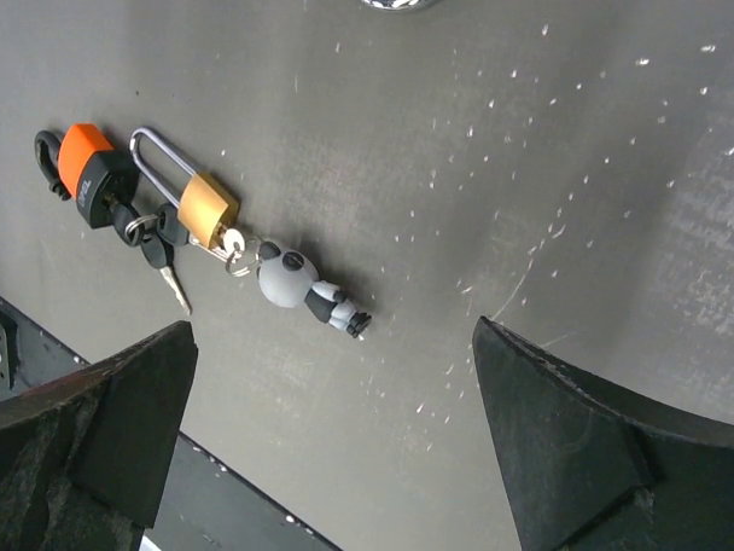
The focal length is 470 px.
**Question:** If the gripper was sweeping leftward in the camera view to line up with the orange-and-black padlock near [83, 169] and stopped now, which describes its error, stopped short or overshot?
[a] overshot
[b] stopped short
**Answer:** [b] stopped short

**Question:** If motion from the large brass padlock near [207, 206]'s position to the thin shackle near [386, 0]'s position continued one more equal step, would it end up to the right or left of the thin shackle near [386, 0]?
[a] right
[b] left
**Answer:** [a] right

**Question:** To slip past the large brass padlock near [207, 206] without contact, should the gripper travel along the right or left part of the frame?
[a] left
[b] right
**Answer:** [b] right

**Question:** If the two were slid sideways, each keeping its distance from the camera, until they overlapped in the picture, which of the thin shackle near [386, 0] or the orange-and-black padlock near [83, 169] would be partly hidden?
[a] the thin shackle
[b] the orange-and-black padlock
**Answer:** [b] the orange-and-black padlock

